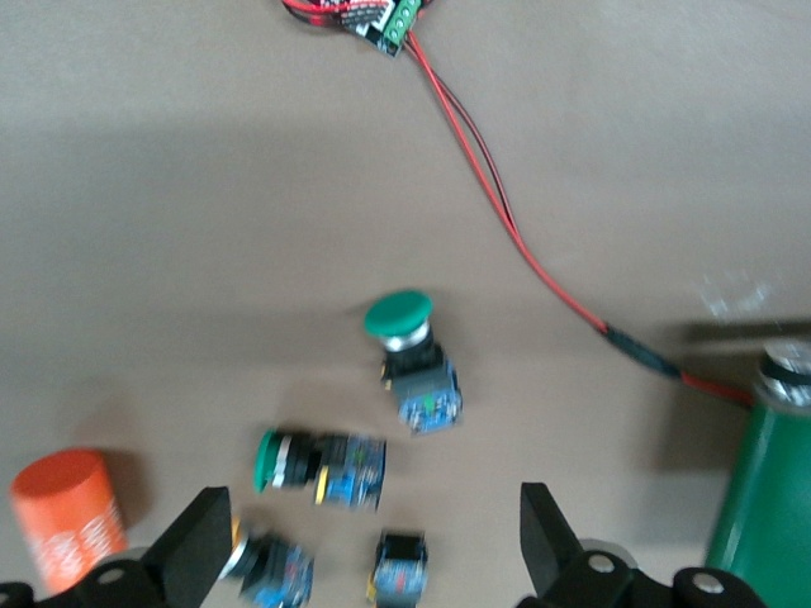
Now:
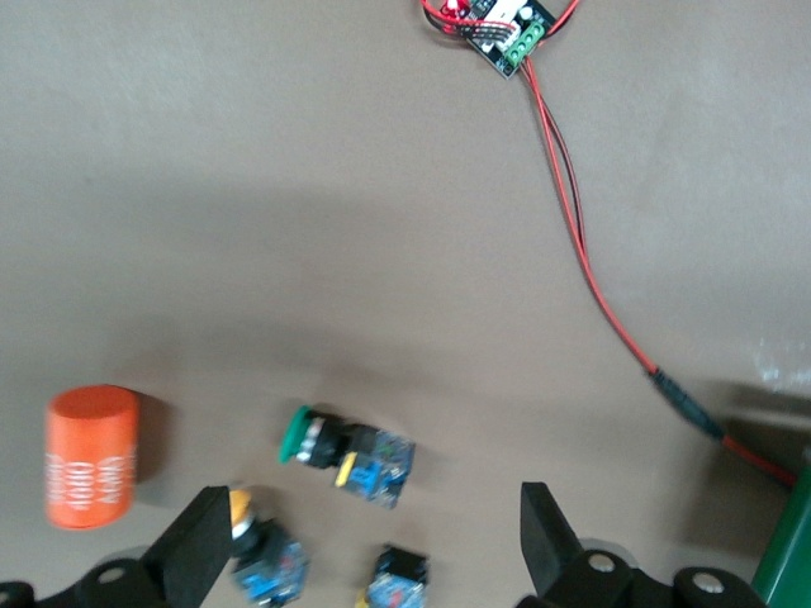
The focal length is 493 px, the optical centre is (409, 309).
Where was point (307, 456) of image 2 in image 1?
[282, 479]
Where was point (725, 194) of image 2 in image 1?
[647, 138]
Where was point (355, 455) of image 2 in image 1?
[328, 469]
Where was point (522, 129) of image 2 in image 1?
[422, 111]
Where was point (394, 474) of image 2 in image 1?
[371, 477]
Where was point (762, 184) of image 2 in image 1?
[683, 120]
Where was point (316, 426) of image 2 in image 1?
[284, 447]
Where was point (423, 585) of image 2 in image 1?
[424, 561]
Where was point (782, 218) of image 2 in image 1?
[709, 152]
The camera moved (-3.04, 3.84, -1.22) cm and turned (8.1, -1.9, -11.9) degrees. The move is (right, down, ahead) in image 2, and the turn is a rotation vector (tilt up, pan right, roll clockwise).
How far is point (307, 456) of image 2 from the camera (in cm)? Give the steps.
Match in image 1: (282, 479)
Lens distortion: small
With the camera's turn undone = (282, 479) rotated by (-8.1, 1.9, 11.9) degrees = (251, 528)
Disparity in y = 528 - 456 = 72 px
Pixels from centre = 528 - 309 = 219 px
Depth = (focal length * move down - pixels from centre * move ahead) / disparity = (493 * 3.84 - 219 * (-1.22)) / 72 = (1893.12 - (-267.18)) / 72 = 2160.3 / 72 = 30.0 cm
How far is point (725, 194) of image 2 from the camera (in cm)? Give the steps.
Match in image 1: (647, 138)
Lens distortion: small
With the camera's turn undone = (647, 138) rotated by (-8.1, 1.9, 11.9) degrees = (682, 263)
Disparity in y = 263 - 194 = 69 px
Pixels from centre = 263 - 309 = -46 px
Depth = (focal length * move down - pixels from centre * move ahead) / disparity = (493 * 3.84 - (-46) * (-1.22)) / 69 = (1893.12 - 56.12) / 69 = 1837 / 69 = 26.6 cm
